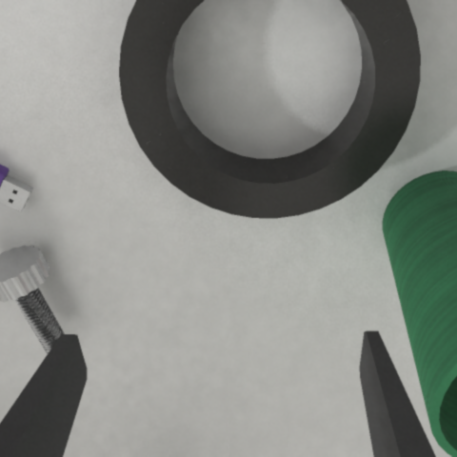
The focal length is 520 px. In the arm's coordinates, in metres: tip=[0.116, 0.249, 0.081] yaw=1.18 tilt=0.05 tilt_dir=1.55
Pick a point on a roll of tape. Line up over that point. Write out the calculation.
Roll of tape: at (280, 176)
Spot straight below the gripper: (229, 132)
Gap right in the picture ≈ 0.020 m
Gap up in the picture ≈ -0.012 m
Picture right, in the arm's axes = (cos(yaw), sin(yaw)) = (cos(1.18), sin(1.18)) = (0.381, 0.925)
Picture up, in the arm's axes = (-sin(yaw), cos(yaw)) = (-0.925, 0.381)
Move = gap right · picture right + gap up · picture up = 0.020 · (0.381, 0.925) + (-0.012) · (-0.925, 0.381) = (0.019, 0.014) m
New position = tip + move = (0.116, 0.249) + (0.019, 0.014) = (0.135, 0.263) m
Distance to move = √(0.019² + 0.014²) = 0.024 m
Lined up before moving (within 0.02 m)? 0.024 ≥ 0.02, so no
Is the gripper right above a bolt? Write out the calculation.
Bolt: at (21, 283)
Spot straight below the gripper: (229, 132)
Gap right in the picture ≈ -0.093 m
Gap up in the picture ≈ -0.057 m
Picture right, in the arm's axes = (cos(yaw), sin(yaw)) = (cos(1.18), sin(1.18)) = (0.381, 0.925)
Picture up, in the arm's axes = (-sin(yaw), cos(yaw)) = (-0.925, 0.381)
Move = gap right · picture right + gap up · picture up = -0.093 · (0.381, 0.925) + (-0.057) · (-0.925, 0.381) = (0.017, -0.108) m
New position = tip + move = (0.116, 0.249) + (0.017, -0.108) = (0.133, 0.141) m
Distance to move = √(0.017² + (-0.108)²) = 0.109 m
Lined up (within 0.02 m)? 0.109 ≥ 0.02, so no
